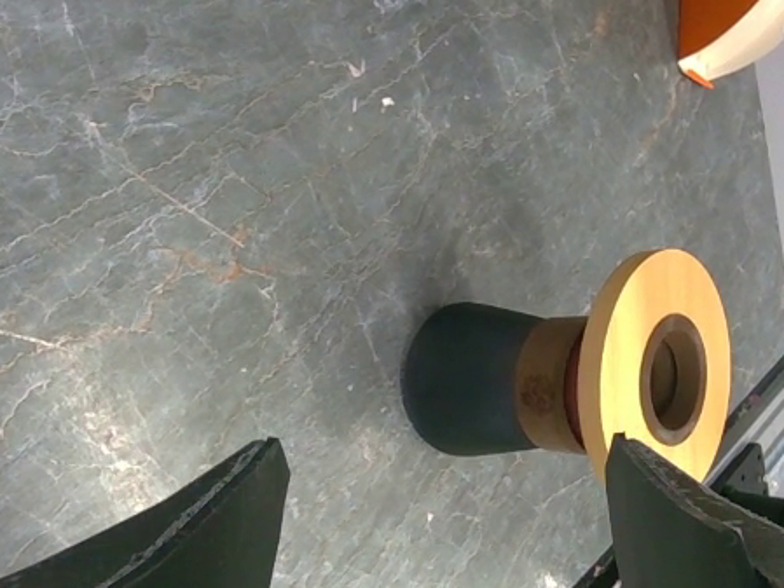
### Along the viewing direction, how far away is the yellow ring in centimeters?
33.0 centimeters

